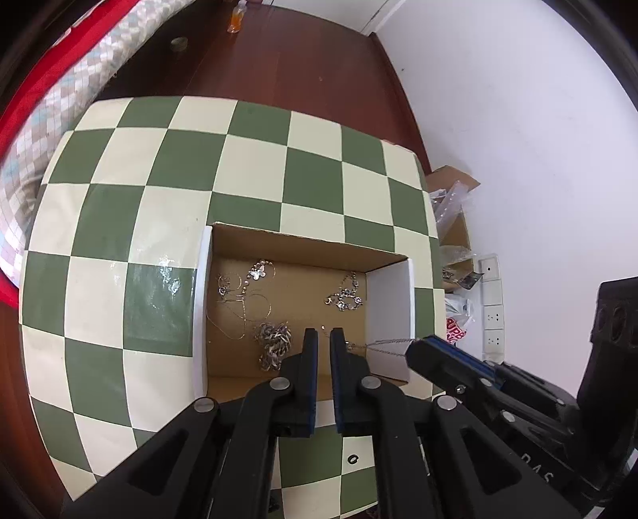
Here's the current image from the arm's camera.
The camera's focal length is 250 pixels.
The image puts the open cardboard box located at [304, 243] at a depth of 0.187 metres.
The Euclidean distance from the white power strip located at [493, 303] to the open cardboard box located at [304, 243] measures 0.839 metres.
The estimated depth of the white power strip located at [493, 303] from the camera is 0.718 metres.
